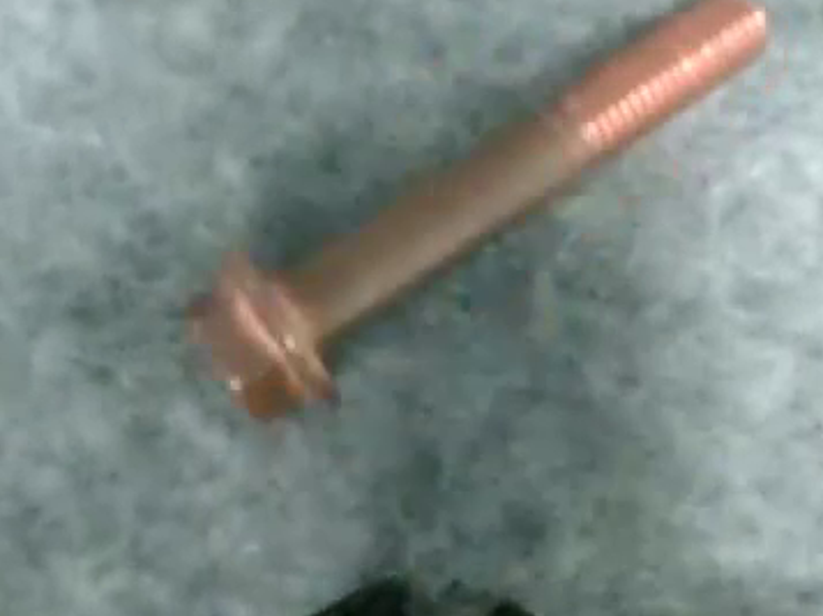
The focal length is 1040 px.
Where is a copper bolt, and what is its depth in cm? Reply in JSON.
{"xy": [268, 326], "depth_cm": 10.5}
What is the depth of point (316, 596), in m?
0.116
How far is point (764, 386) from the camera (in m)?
0.120
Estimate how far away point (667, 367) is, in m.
0.119
